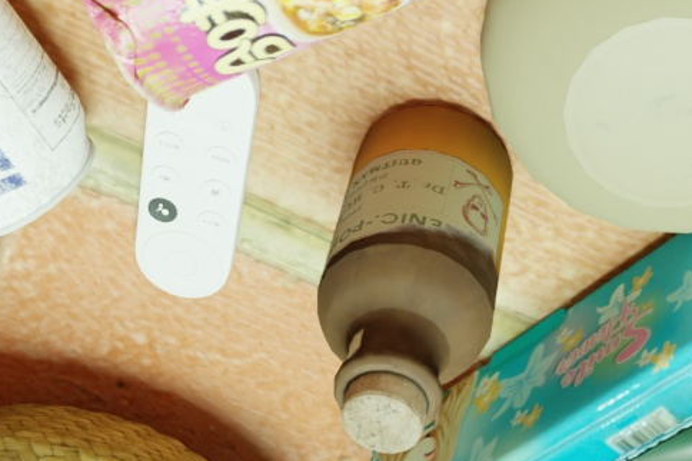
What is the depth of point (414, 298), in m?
0.475
